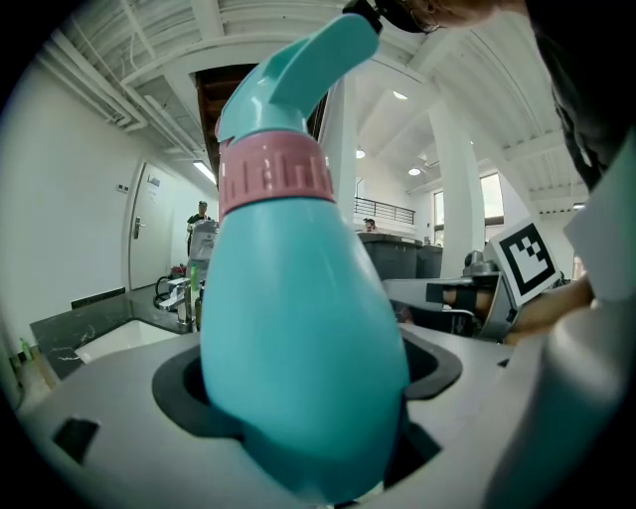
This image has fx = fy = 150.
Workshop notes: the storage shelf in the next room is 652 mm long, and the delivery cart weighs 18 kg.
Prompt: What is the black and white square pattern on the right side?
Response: It's a printed square marker, like the ones cameras use for tracking.

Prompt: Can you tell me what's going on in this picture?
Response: A wide-angle view from a gripper shows a spray bottle up close in a bright white room, with a sink, a door and a few people around it.

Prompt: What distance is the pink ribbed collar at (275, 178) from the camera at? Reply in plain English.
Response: The pink ribbed collar at (275, 178) has a depth from the camera of 0.05 meters.

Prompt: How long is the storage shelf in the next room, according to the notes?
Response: The notes say the storage shelf is 652 mm long.

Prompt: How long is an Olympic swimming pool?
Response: 50 metres

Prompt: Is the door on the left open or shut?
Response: It looks shut.

